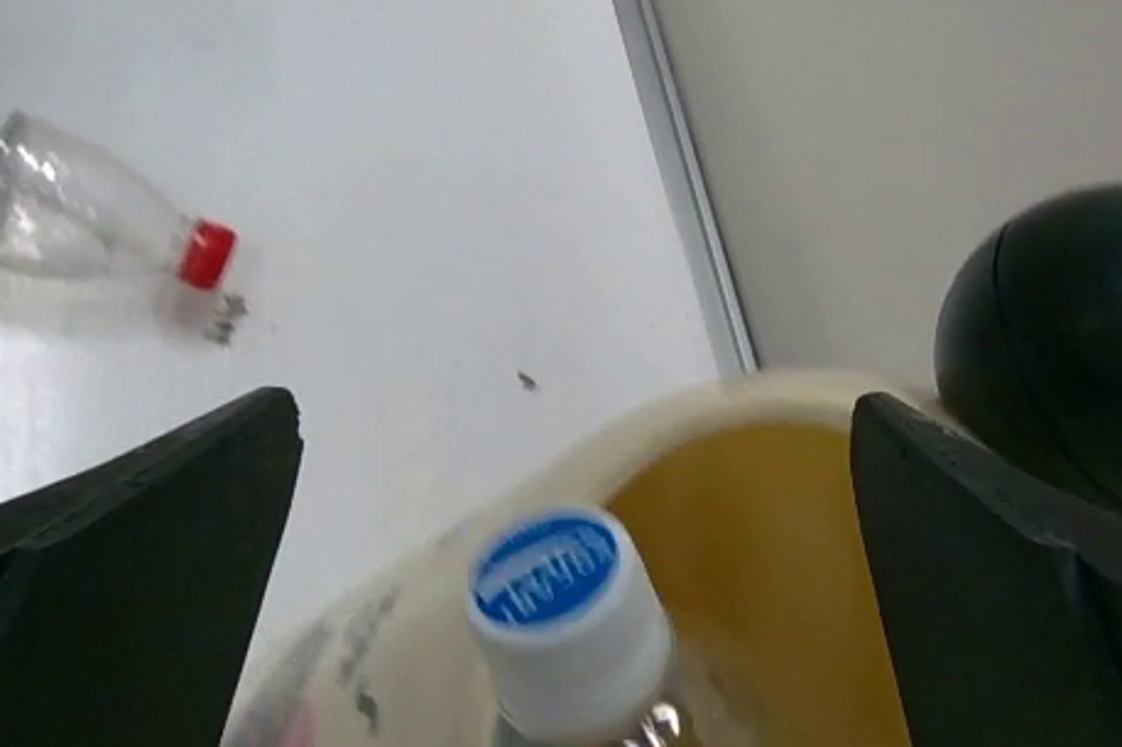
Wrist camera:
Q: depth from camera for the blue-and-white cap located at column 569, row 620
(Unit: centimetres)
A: 14.9 cm
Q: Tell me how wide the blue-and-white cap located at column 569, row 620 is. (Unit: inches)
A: 1.2 in
